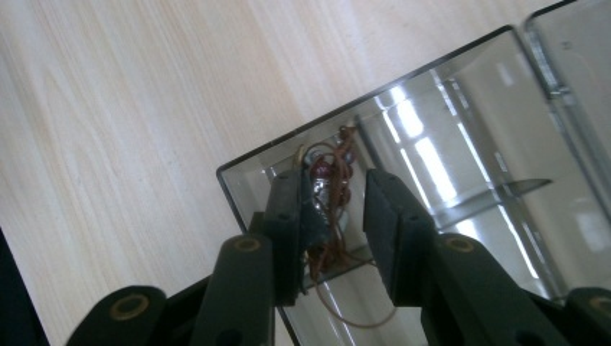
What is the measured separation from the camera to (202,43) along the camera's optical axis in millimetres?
174

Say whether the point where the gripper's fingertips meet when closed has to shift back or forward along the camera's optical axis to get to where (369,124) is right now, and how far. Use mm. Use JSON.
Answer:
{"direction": "forward", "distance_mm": 52}

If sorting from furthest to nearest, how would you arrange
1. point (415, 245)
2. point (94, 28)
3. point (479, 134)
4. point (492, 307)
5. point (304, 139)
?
point (94, 28) → point (479, 134) → point (304, 139) → point (415, 245) → point (492, 307)

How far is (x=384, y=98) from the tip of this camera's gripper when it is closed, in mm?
62

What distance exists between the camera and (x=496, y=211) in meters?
0.158

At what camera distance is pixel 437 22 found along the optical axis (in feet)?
0.529

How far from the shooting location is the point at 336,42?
0.166 meters

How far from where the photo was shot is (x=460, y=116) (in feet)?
0.524

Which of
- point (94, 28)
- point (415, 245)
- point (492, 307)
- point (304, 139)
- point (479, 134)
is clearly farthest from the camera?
point (94, 28)

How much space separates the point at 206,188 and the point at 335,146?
7.8 cm

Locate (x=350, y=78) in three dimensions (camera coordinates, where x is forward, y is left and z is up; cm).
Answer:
(16.6, -2.4, 5.0)

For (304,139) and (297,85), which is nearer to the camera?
(304,139)

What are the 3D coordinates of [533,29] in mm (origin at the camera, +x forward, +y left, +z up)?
(157, -115, 72)

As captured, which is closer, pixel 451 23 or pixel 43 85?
pixel 451 23

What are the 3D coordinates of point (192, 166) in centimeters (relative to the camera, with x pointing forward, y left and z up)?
(17.5, 6.3, 0.3)

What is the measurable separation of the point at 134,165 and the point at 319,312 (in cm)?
13.2

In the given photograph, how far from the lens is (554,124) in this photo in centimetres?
15.6

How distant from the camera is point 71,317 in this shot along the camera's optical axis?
0.600ft

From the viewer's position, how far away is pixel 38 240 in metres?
0.185

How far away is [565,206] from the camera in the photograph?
0.509 ft

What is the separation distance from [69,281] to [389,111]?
0.680ft

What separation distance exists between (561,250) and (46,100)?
29.3 centimetres

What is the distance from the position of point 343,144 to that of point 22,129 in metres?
0.191

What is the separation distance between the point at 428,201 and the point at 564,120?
7.7 centimetres

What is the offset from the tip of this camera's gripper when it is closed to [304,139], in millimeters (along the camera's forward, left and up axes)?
(17, 9, 20)

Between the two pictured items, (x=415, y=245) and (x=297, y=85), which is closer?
(x=415, y=245)

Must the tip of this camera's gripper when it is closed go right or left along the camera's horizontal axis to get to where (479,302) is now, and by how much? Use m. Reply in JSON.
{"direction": "right", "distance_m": 0.021}
